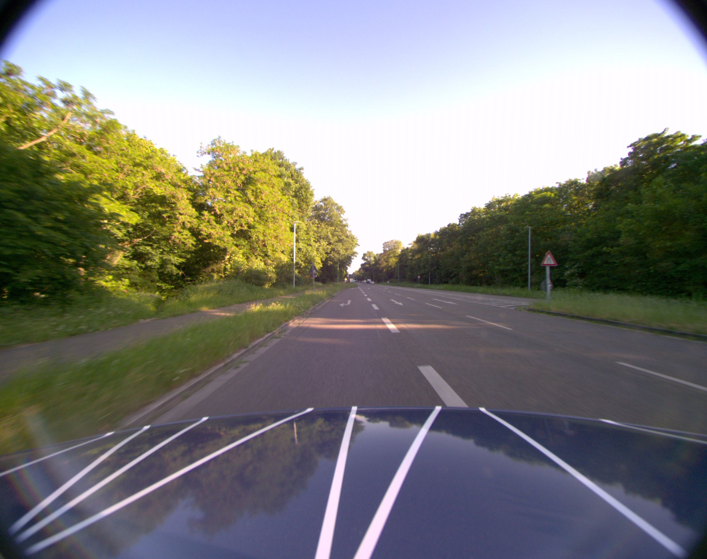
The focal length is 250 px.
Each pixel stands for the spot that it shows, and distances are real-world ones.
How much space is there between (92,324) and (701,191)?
3451 cm

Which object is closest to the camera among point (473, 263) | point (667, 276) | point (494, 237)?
point (667, 276)

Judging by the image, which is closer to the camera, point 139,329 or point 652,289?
point 139,329

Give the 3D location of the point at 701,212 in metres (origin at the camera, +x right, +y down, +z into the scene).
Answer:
(24.81, -4.97, 17.76)

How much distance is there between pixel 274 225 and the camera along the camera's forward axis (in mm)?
27670

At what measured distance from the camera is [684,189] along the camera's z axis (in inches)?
788

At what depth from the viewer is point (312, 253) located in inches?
1439

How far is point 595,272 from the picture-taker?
90.4 ft

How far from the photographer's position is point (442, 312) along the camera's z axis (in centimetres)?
1251

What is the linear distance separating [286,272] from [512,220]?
31.7 metres

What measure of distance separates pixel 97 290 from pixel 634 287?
34.5 m

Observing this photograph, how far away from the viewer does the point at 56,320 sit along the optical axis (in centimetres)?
710

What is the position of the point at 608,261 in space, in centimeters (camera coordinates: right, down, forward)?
(2410, -194, 2361)

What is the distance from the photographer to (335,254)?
5376 cm

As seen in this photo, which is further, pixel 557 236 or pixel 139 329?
pixel 557 236

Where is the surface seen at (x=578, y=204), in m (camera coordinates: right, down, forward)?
(32.37, -11.21, 35.99)

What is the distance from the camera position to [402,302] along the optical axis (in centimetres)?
1827

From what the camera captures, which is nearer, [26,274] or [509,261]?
[26,274]

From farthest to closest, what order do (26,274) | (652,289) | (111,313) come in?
(652,289)
(111,313)
(26,274)

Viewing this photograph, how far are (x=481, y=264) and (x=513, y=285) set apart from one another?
25.5 feet

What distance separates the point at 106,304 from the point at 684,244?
31.8m

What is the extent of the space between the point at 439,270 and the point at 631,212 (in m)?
42.6

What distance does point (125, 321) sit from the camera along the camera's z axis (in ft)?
26.9
